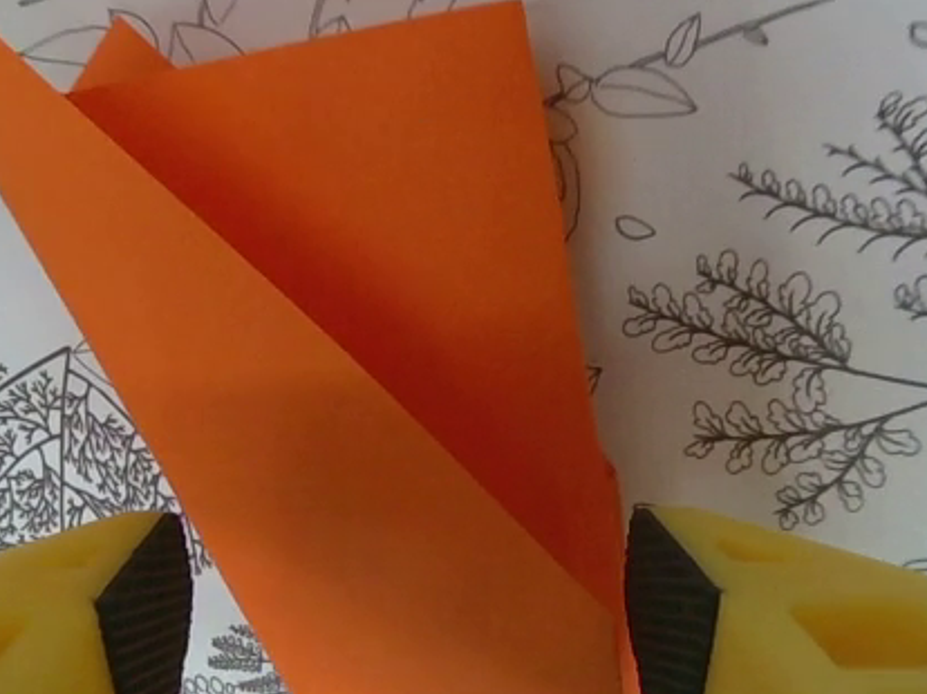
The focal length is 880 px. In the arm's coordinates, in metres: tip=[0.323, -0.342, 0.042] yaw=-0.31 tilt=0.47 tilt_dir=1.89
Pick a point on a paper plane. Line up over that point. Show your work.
Paper plane: pixel (341, 296)
Where the gripper would land: (422, 523)
Gap right in the picture ≈ -0.013 m
Gap up in the picture ≈ 0.024 m
Picture right, in the arm's axes = (cos(yaw), sin(yaw)) = (cos(-0.31), sin(-0.31)) = (0.952, -0.305)
Picture up, in the arm's axes = (-sin(yaw), cos(yaw)) = (0.305, 0.952)
Move = gap right * picture right + gap up * picture up = -0.013 * (0.952, -0.305) + 0.024 * (0.305, 0.952) = (-0.005, 0.027) m
Goal = tip + move = (0.323, -0.342) + (-0.005, 0.027) = (0.318, -0.315) m
Length of the move = sqrt((-0.005)^2 + 0.027^2) = 0.027 m
Lined up before the move (within 0.02 m)? 0.027 >= 0.02, so no
